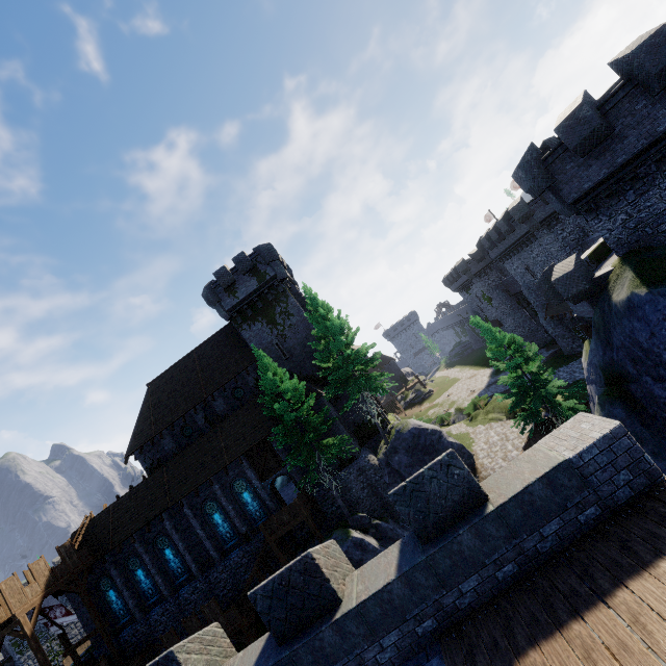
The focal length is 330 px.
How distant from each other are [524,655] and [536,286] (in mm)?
21811

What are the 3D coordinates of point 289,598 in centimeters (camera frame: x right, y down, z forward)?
(-73, 451, 565)

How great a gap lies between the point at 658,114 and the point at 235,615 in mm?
34504

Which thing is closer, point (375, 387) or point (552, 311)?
point (375, 387)

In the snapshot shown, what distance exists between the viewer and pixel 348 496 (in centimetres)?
2547

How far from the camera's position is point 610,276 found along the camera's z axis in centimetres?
1669

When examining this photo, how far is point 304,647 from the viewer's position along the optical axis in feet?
17.4

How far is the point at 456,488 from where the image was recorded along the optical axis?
5516 mm

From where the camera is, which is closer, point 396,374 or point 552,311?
point 552,311

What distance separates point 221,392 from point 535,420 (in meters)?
25.3

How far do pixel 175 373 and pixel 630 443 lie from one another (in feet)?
117

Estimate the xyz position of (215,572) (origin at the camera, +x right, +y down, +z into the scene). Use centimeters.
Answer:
(-917, 1878, 2608)

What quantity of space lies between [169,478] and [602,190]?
34938 mm

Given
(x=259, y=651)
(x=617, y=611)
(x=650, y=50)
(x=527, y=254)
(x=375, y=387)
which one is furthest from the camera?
(x=527, y=254)

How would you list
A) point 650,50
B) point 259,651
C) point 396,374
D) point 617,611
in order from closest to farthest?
point 617,611 < point 259,651 < point 650,50 < point 396,374

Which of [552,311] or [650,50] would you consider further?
[552,311]

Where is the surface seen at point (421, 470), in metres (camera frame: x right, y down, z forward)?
(1.50, 2.32, 5.61)

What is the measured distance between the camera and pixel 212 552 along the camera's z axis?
2634cm

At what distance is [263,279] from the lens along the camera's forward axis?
30.6 m

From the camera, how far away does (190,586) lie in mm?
26344

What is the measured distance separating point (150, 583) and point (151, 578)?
490mm

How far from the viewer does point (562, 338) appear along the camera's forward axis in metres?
39.0

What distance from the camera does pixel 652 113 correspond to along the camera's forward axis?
1292cm
